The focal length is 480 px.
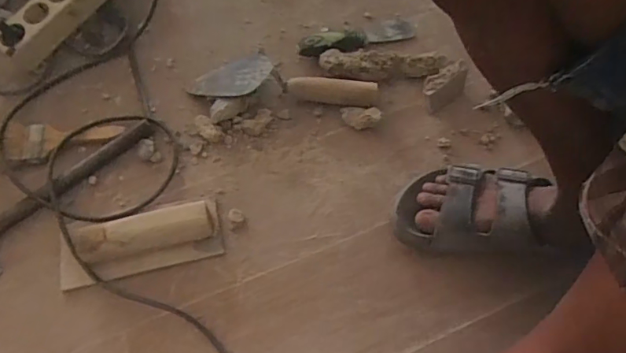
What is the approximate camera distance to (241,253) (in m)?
0.577

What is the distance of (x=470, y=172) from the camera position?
0.579 meters

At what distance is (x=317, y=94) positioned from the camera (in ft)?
2.204

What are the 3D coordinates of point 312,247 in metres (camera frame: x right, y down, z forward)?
(0.000, 0.086, 0.584)

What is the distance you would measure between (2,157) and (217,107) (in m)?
0.284

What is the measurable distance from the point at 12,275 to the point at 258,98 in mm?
373

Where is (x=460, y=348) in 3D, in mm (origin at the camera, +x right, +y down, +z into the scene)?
(162, 189, 524)

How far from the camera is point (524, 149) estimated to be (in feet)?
2.094

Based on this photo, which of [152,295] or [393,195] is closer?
[152,295]

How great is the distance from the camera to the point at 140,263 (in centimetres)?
56.2

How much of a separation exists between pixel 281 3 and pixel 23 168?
1.519 ft

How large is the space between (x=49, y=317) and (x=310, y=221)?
319 mm

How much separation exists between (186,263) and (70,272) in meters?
0.134

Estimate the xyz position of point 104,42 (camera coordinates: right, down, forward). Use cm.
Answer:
(-31.4, -20.2, 71.6)

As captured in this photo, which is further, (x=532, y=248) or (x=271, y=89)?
(x=271, y=89)

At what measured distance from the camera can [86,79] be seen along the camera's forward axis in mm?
700

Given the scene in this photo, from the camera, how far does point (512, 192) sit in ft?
1.758

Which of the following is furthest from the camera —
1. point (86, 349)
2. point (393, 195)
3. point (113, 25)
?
point (113, 25)

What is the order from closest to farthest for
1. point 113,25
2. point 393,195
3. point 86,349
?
1. point 86,349
2. point 393,195
3. point 113,25

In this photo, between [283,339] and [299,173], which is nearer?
[283,339]

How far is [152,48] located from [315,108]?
0.909ft

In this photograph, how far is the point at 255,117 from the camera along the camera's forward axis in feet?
2.151

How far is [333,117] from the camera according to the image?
0.664 metres
